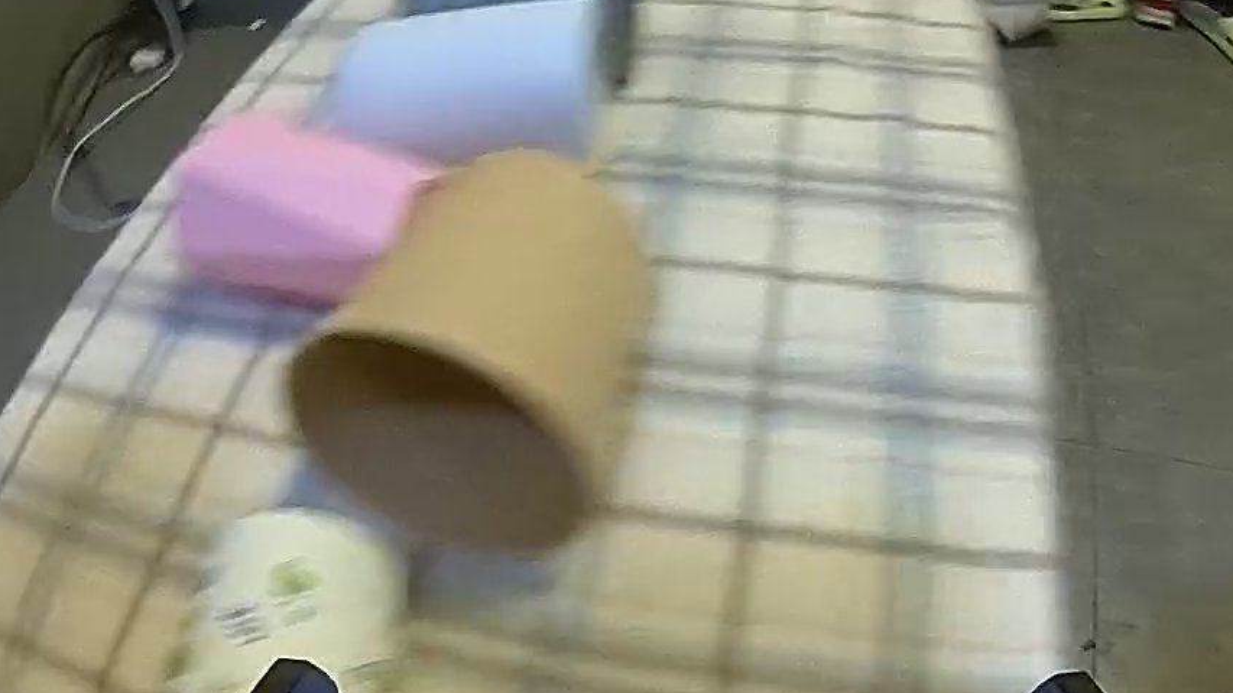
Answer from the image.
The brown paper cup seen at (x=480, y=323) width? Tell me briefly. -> Approximately 7.6cm.
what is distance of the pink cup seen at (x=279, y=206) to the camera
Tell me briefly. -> 27.2cm.
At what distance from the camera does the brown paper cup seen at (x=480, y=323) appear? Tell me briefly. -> About 19.7cm from the camera.
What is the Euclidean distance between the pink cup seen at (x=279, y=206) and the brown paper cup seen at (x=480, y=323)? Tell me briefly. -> They're about 12.8cm apart.
